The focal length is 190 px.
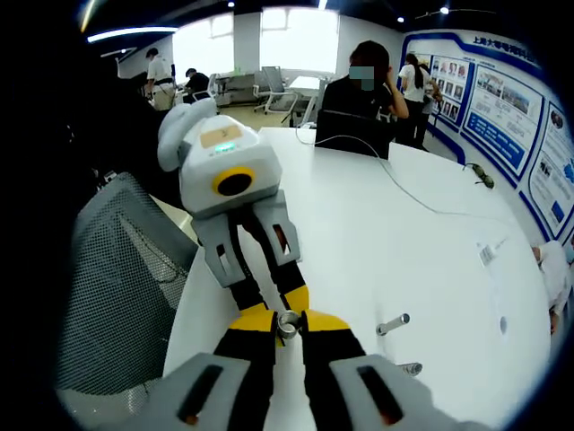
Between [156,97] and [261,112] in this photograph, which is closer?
[156,97]

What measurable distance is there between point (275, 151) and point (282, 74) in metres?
4.160

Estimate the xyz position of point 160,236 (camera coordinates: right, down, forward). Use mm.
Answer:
(-181, 20, 218)

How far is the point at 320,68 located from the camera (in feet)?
10.178

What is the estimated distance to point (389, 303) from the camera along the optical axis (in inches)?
8.51

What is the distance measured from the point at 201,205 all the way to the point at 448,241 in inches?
16.86

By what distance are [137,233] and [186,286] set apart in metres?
0.101

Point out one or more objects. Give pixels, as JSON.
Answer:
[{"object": "spring", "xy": [288, 326]}]

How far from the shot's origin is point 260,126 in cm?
266.2

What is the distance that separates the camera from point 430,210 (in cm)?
35.1

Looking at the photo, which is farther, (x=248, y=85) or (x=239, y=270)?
(x=248, y=85)

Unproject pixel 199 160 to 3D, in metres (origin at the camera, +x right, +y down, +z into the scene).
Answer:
(-0.055, -0.038, 0.101)

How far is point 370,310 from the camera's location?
0.695 ft

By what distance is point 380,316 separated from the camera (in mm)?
205

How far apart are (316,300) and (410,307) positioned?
140 millimetres

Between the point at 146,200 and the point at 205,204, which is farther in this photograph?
the point at 146,200

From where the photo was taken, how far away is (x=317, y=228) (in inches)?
12.04

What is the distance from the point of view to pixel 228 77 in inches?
120.61
